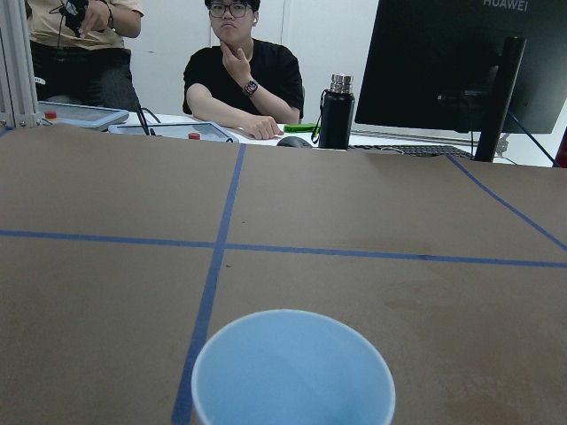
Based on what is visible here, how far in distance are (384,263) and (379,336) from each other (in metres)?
0.113

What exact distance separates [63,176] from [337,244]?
38.3 centimetres

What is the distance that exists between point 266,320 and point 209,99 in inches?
49.78

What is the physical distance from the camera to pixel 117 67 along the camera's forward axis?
1.647 metres

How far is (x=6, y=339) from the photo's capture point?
0.918ft

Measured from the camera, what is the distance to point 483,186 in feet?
2.165

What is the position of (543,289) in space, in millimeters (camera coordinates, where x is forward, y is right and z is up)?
(394, 251, -77)

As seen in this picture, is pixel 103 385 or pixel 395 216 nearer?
pixel 103 385

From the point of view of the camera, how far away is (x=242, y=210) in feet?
1.650

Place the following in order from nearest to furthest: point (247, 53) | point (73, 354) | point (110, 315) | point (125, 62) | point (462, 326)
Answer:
point (73, 354) < point (110, 315) < point (462, 326) < point (247, 53) < point (125, 62)

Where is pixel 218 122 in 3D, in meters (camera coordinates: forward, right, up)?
(1.323, -0.211, 0.286)

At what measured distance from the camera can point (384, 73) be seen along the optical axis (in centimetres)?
83.7

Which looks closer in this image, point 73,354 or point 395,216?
point 73,354

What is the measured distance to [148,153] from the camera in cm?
67.2

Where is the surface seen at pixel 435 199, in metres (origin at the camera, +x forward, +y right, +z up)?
(0.592, 0.220, 0.016)

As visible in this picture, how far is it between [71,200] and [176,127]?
69.2 cm

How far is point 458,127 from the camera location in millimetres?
921

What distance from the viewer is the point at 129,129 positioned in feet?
3.558

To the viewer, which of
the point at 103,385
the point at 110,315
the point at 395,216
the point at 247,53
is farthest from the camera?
the point at 247,53

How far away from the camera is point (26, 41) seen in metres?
0.677

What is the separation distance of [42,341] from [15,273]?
0.099m

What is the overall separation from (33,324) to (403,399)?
0.263m

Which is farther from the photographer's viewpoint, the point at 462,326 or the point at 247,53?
the point at 247,53
